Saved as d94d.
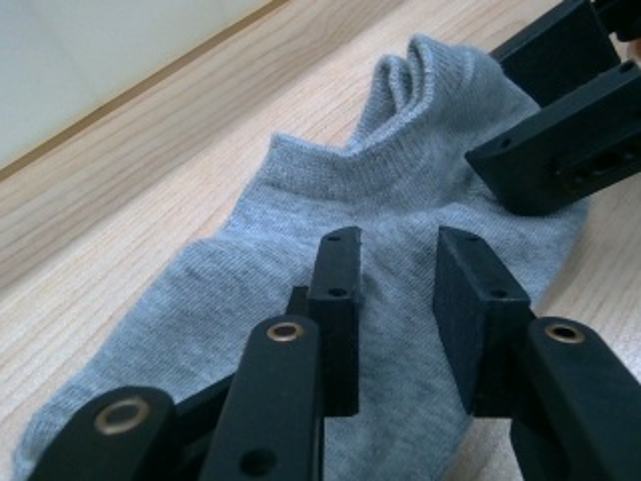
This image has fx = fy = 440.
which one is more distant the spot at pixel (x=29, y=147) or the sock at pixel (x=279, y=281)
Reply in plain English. The more distant is the spot at pixel (x=29, y=147).
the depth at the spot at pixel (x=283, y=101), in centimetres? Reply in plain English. 16cm.
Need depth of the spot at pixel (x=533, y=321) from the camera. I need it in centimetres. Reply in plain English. Maybe 6cm.
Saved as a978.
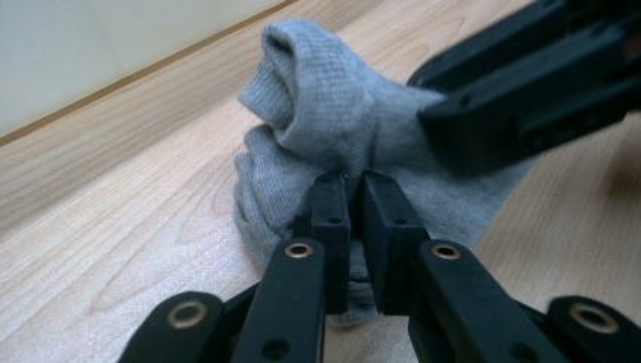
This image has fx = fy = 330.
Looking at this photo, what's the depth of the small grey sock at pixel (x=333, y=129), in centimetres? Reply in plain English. It's about 8cm away.
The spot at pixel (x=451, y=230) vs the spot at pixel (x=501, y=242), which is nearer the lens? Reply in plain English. It's the spot at pixel (x=451, y=230).
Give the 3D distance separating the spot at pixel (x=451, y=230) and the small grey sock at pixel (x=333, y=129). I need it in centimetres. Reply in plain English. My estimate is 4cm.
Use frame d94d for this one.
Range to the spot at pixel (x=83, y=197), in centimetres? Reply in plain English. It's 14cm away.
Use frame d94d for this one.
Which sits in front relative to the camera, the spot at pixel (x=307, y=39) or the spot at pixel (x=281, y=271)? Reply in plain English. It's the spot at pixel (x=281, y=271).
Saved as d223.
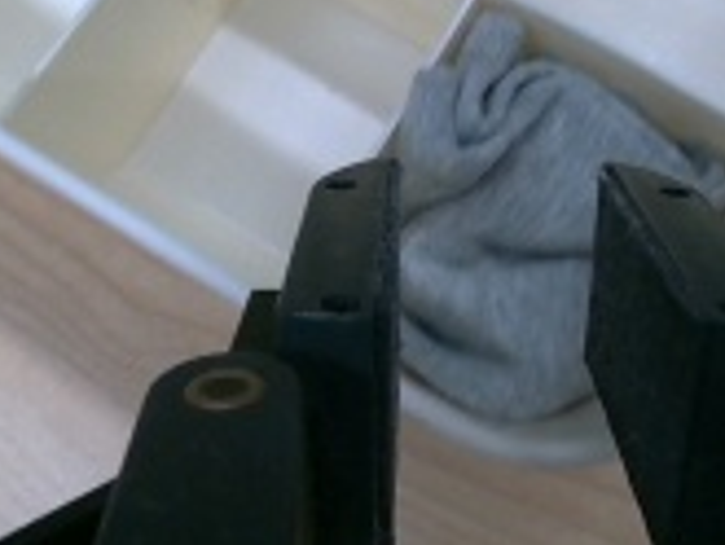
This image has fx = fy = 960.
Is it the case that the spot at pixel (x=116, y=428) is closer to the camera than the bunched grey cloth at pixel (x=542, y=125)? no
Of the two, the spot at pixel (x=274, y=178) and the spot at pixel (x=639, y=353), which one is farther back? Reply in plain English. The spot at pixel (x=274, y=178) lies farther out.
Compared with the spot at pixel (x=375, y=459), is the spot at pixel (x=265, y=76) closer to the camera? no
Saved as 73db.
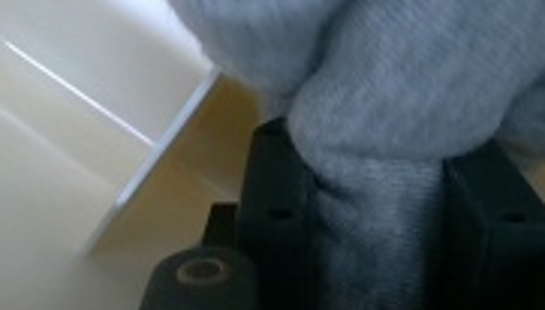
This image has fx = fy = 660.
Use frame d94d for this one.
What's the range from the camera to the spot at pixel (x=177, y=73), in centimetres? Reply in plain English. I'd estimate 17cm.
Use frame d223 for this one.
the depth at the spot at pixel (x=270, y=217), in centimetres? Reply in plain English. It's about 21cm away.
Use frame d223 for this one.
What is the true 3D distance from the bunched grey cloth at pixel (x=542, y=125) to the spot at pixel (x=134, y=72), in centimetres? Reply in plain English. roughly 8cm
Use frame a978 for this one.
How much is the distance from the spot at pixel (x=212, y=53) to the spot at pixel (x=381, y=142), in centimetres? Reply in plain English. Around 13cm, point to point.
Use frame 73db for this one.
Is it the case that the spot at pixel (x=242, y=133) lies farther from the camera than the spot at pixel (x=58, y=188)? yes
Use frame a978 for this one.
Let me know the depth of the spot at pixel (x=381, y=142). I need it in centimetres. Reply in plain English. 8cm from the camera.
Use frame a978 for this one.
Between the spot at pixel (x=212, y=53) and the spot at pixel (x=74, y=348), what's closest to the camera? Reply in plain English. It's the spot at pixel (x=74, y=348).
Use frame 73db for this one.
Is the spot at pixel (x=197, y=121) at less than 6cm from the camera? no
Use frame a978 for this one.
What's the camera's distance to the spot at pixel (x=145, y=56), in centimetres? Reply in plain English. Approximately 15cm.
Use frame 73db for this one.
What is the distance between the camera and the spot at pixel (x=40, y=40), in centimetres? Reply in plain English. 14cm or so.
